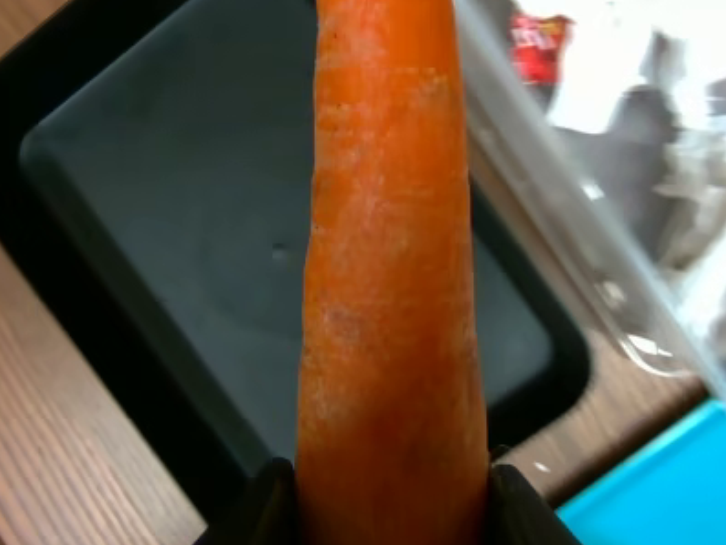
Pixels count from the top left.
<question>Of point (264, 491) and point (200, 86), which one is farther from the camera? Reply in plain English.</question>
<answer>Point (200, 86) is further away.</answer>
<question>Camera distance of point (706, 502)? Reply in plain English.</question>
<answer>The depth is 11.0 inches.</answer>
<question>Camera-wise, point (255, 320) or point (379, 412), which is closer? Reply in plain English.</question>
<answer>The closer one is point (379, 412).</answer>
<question>Depth of point (127, 302) from the viewer? Reply in plain English.</question>
<answer>Estimated at 12.2 inches.</answer>
